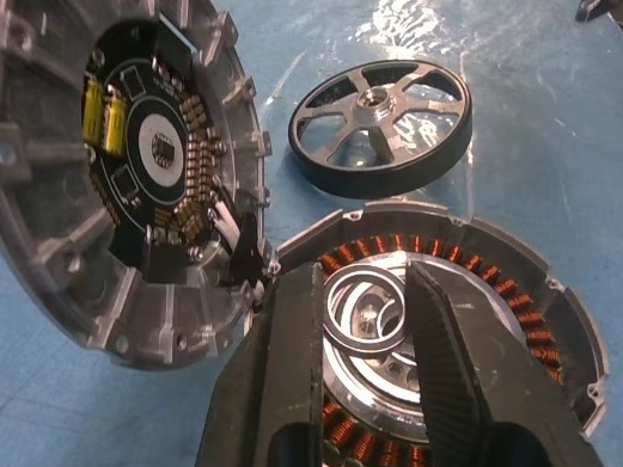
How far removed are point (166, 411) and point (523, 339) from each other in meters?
0.104

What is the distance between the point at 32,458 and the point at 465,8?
406 millimetres

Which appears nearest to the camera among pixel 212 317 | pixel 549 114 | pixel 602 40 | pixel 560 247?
pixel 212 317

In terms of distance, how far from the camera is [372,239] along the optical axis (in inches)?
6.13

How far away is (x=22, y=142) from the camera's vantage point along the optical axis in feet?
0.210

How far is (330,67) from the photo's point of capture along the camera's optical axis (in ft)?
0.985

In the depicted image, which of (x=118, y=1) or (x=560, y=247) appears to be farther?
(x=560, y=247)

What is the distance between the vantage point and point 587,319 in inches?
5.00

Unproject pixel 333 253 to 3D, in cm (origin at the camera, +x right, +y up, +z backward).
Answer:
(0.7, -0.7, -15.2)

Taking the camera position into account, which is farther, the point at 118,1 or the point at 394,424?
the point at 394,424

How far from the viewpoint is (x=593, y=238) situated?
19.7 cm

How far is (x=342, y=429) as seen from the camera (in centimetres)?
11.1

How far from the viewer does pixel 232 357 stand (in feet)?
0.244

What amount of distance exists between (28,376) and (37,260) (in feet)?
0.332

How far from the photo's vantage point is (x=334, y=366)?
12.0cm

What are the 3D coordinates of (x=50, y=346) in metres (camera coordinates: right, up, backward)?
(-0.084, -0.037, -0.151)

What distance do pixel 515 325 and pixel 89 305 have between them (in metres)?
0.110

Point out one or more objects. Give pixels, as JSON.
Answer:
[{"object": "small silver ring", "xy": [361, 309]}]
